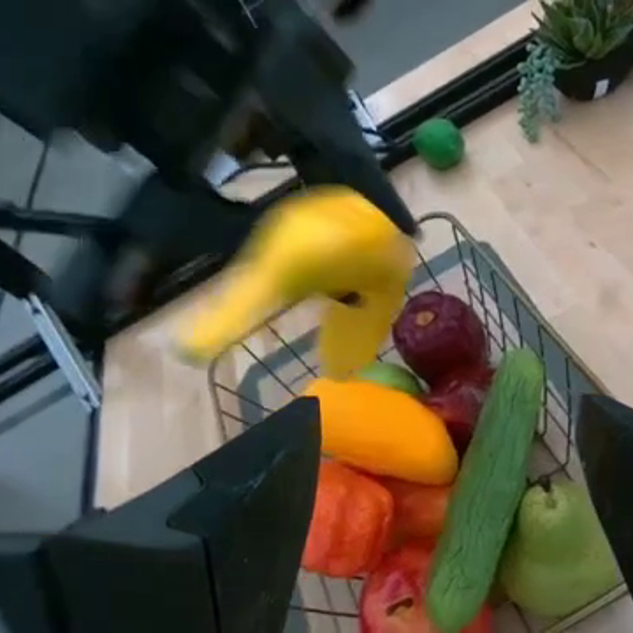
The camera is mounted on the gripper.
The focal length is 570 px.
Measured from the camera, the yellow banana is 18 centimetres away.
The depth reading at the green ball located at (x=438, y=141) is 62 centimetres.
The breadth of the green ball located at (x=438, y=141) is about 5 centimetres.
